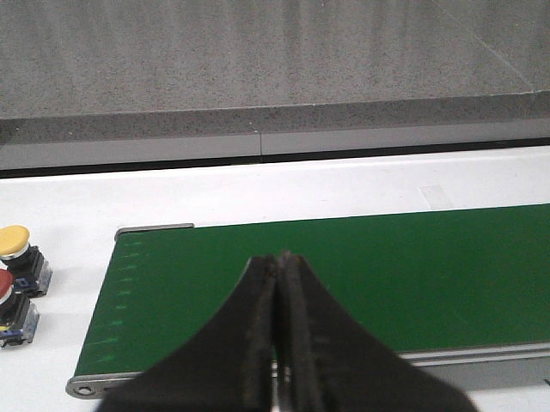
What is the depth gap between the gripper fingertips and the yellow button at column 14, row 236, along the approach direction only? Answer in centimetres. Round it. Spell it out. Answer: Twenty-eight centimetres
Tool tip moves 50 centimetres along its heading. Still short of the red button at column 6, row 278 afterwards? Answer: No
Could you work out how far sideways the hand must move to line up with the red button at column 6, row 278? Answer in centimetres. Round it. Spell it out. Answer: Twenty-four centimetres to the left
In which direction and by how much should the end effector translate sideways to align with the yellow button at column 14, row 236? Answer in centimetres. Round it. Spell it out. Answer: Twenty-five centimetres to the left
